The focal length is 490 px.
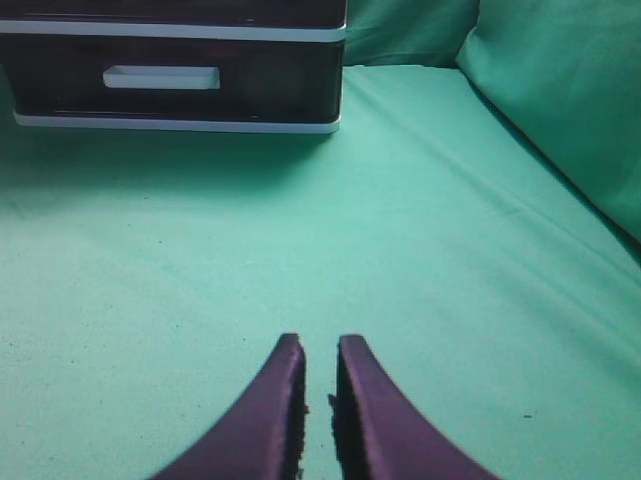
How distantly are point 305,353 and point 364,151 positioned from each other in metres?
0.249

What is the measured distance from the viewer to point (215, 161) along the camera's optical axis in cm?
46.4

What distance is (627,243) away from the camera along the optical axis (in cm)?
37.6

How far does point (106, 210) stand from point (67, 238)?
1.58 inches

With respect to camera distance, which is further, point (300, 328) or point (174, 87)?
point (174, 87)

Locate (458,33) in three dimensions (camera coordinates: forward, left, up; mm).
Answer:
(664, -182, 254)

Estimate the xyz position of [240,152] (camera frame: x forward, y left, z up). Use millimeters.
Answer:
(479, 80, 68)

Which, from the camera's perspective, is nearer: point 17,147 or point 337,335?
point 337,335

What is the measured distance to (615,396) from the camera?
0.271m

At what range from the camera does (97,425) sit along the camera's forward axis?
0.822 ft

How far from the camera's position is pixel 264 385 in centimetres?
8.9

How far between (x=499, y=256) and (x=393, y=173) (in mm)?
131

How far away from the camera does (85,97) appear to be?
1.614ft

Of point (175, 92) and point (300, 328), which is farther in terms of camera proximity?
point (175, 92)

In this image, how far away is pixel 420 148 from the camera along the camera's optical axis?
489 mm

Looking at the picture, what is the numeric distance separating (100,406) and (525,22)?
0.514 meters

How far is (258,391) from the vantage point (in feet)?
0.285

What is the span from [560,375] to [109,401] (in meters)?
0.248

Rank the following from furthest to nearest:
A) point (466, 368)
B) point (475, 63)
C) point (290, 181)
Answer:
1. point (475, 63)
2. point (290, 181)
3. point (466, 368)

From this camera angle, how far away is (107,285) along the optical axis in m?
0.329

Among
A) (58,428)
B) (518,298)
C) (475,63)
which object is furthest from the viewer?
(475,63)

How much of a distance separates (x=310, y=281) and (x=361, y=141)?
0.209 meters

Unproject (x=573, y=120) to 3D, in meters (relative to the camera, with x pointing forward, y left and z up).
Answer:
(0.430, -0.217, 0.088)
